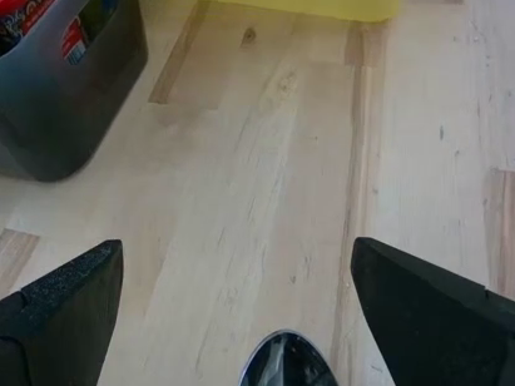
To face the shiny spoon bowl near <290, 370> head-on, the hand should translate 2 cm right and 4 cm down.
